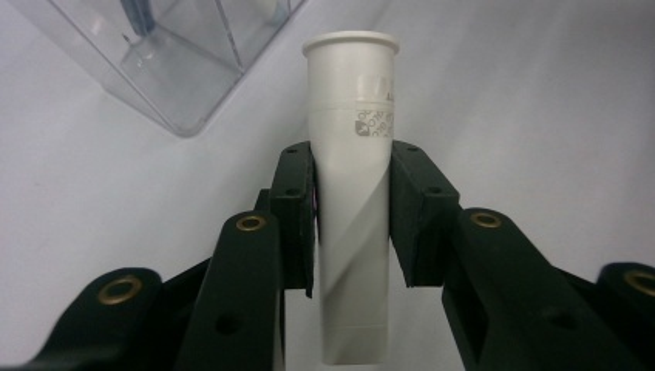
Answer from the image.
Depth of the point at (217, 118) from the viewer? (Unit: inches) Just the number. 6
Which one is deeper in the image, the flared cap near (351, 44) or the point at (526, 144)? point at (526, 144)
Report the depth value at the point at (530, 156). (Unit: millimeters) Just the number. 158
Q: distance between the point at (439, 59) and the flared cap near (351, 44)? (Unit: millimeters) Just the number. 113
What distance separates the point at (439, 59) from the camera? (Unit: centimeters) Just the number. 17
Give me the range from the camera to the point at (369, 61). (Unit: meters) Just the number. 0.08
